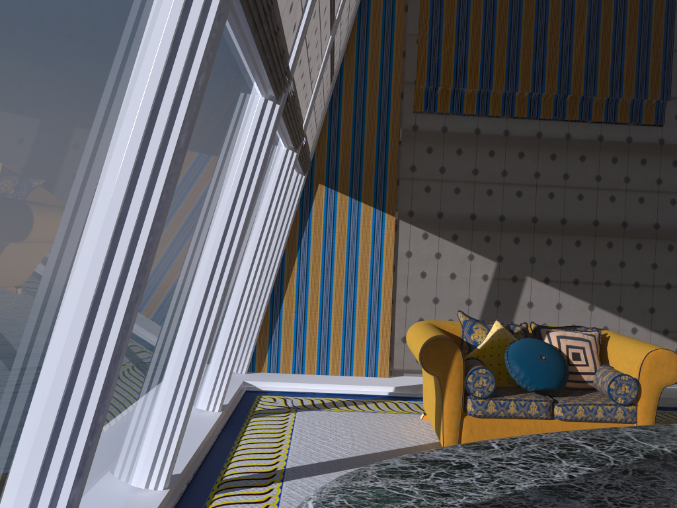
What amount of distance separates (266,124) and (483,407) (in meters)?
2.40

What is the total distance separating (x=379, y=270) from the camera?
6.14 m

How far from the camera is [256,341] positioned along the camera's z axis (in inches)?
241

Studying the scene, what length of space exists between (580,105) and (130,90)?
14.6ft

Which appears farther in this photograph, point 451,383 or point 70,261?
point 70,261

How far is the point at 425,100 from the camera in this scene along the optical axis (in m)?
6.09

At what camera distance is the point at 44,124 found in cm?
2062

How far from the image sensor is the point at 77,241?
20907 millimetres

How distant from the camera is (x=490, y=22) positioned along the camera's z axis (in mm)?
6014

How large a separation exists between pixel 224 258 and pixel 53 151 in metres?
20.6

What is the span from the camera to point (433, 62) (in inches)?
236

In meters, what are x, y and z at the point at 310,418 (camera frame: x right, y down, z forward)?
(-0.33, 1.30, 4.82)

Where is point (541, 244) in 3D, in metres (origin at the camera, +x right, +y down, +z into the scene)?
(2.02, -0.17, 6.23)

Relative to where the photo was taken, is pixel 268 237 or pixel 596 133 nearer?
pixel 268 237

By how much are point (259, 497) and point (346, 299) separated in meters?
3.05

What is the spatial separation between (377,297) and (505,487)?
5301 millimetres

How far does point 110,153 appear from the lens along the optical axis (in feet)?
13.2

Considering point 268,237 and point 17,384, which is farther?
point 17,384

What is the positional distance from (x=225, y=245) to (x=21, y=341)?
2012cm

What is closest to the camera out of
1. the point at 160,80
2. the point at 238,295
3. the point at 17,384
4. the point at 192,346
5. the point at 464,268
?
the point at 160,80

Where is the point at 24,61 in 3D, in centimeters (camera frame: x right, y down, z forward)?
(-1137, -693, 2042)

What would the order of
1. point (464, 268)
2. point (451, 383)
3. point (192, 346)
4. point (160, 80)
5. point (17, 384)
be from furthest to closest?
1. point (17, 384)
2. point (464, 268)
3. point (451, 383)
4. point (192, 346)
5. point (160, 80)

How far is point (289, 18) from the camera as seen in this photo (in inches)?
108
